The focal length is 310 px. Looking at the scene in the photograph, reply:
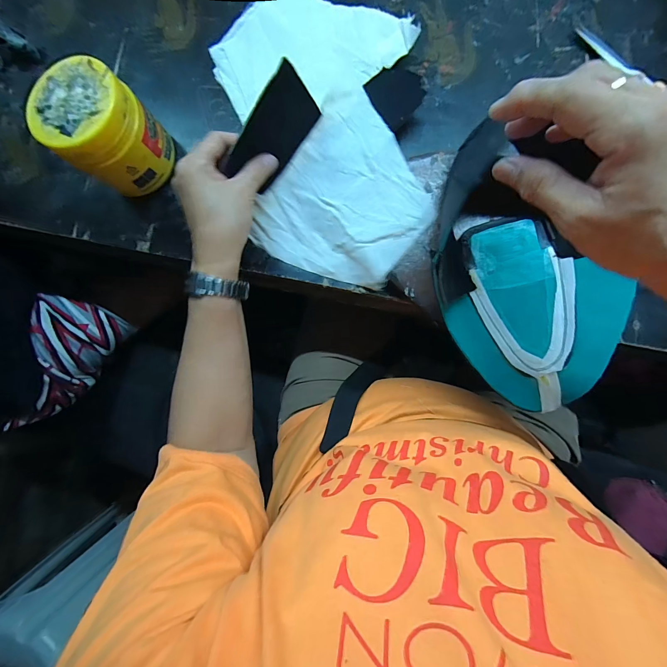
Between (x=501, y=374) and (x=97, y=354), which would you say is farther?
(x=97, y=354)

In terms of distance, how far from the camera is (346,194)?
1.083 feet

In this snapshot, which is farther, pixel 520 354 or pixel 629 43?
pixel 629 43

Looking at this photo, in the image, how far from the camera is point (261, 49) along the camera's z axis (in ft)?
1.18

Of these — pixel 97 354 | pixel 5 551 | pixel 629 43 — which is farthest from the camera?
pixel 5 551

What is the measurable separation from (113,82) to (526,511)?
479 mm

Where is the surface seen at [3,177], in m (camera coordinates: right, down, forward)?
(-0.401, -0.190, 0.378)

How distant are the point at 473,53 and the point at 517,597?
1.611 ft

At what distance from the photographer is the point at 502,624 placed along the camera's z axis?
0.16 meters

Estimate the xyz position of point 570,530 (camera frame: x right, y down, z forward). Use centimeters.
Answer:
(14.8, 12.3, 19.4)

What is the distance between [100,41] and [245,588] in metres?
0.59

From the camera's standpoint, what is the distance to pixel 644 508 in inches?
18.42

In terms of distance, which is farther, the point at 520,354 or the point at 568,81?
the point at 520,354

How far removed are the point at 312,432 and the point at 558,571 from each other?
255 millimetres

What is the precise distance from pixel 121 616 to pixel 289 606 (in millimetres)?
97

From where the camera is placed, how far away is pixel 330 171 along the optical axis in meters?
0.34

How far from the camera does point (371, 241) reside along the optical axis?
0.32m

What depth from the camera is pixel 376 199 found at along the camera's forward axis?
323mm

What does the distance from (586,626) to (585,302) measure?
0.25 m

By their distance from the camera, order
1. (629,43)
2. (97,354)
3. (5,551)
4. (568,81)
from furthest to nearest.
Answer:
(5,551) > (97,354) > (629,43) > (568,81)

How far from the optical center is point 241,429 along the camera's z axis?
12.62 inches

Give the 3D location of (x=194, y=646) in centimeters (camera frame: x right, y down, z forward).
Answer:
(-6.6, 15.0, 14.9)

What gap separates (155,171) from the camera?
1.113 feet
